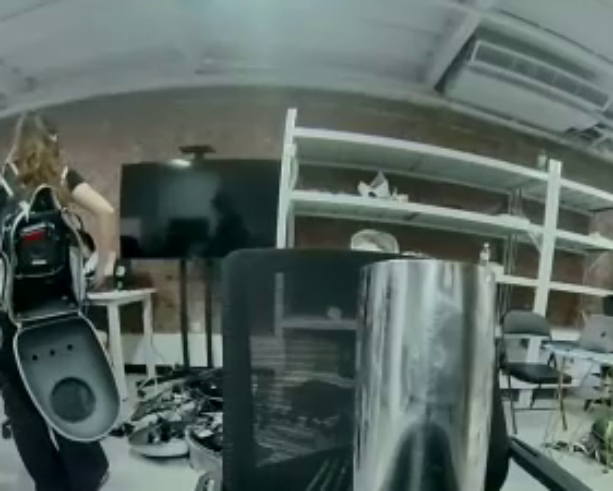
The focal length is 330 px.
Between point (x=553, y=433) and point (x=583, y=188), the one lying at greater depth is point (x=583, y=188).
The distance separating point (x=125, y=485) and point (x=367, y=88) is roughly 11.2 ft.
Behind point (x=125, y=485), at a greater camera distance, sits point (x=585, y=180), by 5.5 ft.
